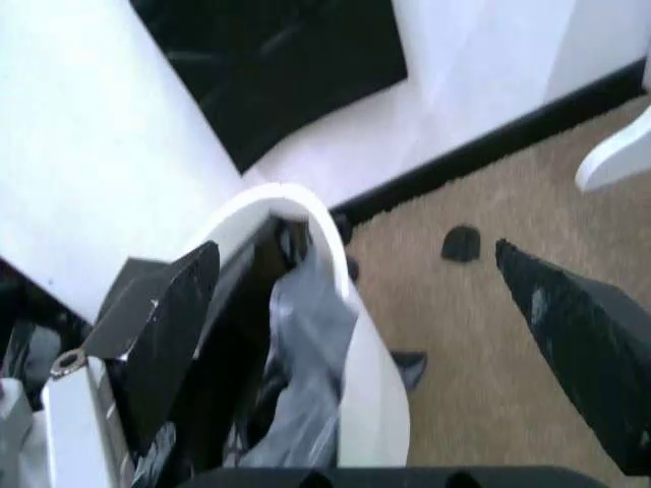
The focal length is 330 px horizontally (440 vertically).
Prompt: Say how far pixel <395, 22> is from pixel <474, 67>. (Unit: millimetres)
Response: 159 mm

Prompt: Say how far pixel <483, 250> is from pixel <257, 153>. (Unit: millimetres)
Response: 396 mm

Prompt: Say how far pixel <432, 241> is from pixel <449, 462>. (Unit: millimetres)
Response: 275 mm

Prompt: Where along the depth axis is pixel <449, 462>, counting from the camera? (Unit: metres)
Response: 0.422 m

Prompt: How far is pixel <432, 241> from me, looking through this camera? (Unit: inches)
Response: 23.3 in

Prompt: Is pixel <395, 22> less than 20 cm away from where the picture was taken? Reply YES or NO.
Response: NO

